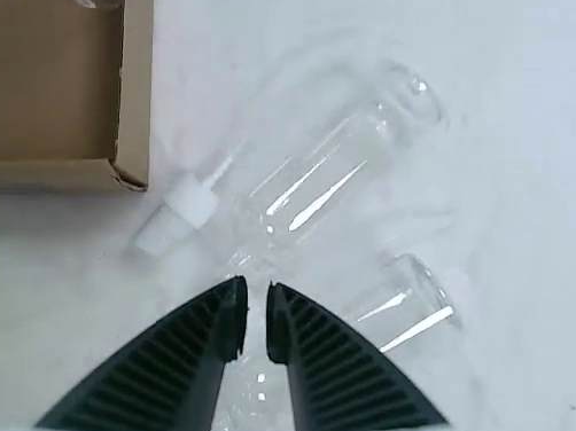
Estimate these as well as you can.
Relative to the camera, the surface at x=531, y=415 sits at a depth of 9.4 inches.
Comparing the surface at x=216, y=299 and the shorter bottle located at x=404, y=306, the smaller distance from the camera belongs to the surface at x=216, y=299.
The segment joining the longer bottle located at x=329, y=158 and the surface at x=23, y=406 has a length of 7.0 inches.
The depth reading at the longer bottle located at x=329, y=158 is 9.5 inches.
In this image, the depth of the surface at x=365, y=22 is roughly 9.8 inches.
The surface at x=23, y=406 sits 9.1 inches from the camera.
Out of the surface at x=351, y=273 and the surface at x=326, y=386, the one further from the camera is the surface at x=351, y=273.
